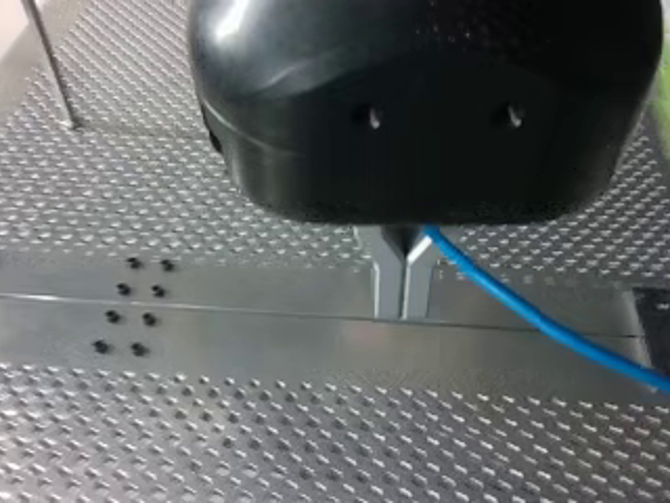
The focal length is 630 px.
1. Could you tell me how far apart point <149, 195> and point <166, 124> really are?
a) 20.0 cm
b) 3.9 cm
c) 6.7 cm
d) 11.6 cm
d
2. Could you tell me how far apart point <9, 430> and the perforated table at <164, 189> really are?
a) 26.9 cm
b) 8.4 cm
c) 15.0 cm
a
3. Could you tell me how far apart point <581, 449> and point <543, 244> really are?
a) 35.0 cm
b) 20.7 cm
b
